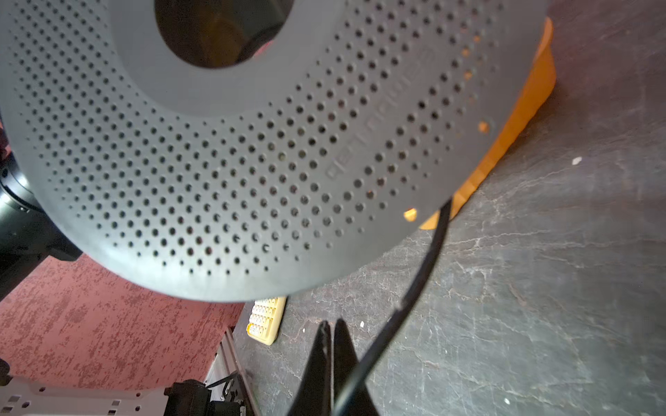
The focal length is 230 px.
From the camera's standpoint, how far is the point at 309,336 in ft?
1.312

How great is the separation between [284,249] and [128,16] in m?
0.102

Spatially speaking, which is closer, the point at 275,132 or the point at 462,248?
the point at 275,132

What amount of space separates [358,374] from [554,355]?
20.5cm

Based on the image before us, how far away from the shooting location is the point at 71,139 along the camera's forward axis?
3.37 inches

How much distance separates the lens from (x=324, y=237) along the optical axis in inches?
2.85

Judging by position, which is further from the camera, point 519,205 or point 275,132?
point 519,205

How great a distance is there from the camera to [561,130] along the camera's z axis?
230 mm

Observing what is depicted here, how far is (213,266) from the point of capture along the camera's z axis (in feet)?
0.253

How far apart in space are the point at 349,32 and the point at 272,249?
6.9 centimetres

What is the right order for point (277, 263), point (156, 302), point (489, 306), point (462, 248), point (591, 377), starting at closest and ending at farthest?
1. point (277, 263)
2. point (591, 377)
3. point (489, 306)
4. point (462, 248)
5. point (156, 302)

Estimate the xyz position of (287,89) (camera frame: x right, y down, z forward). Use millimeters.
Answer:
(-14, -35, 77)

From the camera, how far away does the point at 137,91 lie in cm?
8.3

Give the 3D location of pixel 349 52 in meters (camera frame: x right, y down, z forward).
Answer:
(0.007, -0.044, 0.074)

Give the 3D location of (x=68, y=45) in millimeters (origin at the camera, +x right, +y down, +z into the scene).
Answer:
(-98, -56, 88)

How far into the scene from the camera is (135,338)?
60.7cm

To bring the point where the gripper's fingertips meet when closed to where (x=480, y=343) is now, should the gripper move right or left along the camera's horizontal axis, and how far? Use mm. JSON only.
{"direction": "right", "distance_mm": 138}

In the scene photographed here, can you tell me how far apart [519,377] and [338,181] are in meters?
0.227

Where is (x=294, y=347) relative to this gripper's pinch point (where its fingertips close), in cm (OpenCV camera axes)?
(-6.1, 19.4, 32.5)

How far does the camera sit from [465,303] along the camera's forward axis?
0.770ft

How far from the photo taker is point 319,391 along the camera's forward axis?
0.061 meters

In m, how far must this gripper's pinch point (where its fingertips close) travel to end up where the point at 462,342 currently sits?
0.195

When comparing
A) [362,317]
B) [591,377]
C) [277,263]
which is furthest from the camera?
[362,317]

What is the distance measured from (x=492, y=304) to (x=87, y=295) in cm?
81.6

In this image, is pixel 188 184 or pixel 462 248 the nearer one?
pixel 188 184

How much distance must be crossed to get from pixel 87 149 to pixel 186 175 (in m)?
0.040

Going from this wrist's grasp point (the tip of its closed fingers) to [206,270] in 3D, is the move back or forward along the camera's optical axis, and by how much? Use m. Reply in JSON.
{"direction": "back", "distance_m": 0.017}
